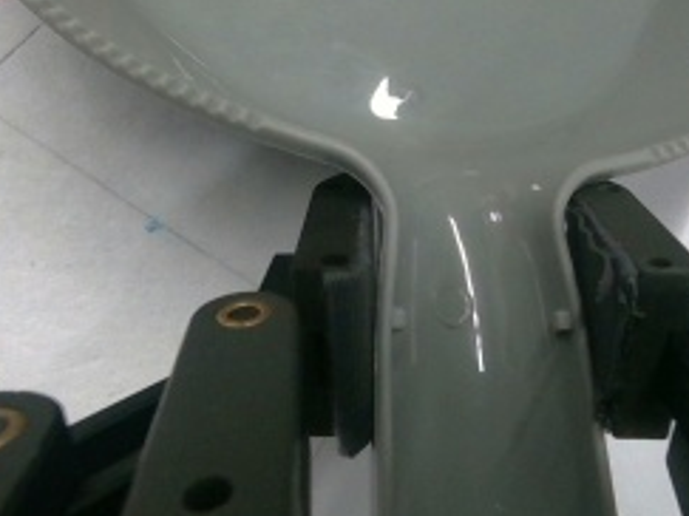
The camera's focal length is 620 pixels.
Query: please estimate depth for the surface at 290,375
No need to be exact.
Result: It's roughly 7 centimeters from the lens.
Query: The surface at 214,259 vs the surface at 628,242: how much deeper into the scene is the first? No need to be exact.
Result: About 4 centimeters.
Query: Guess how far the surface at 574,421 is from the lens. No need to be exact.
Result: About 8 centimeters from the camera.
Query: Is the surface at 446,352 more in the foreground than the surface at 103,129?
Result: yes
Query: Estimate the distance from the camera to the surface at 355,157. No need to be exact.
Result: Depth: 10 centimeters.
Query: how far away is the surface at 574,421 from the surface at 214,259
No need to be exact.
Result: Around 7 centimeters.
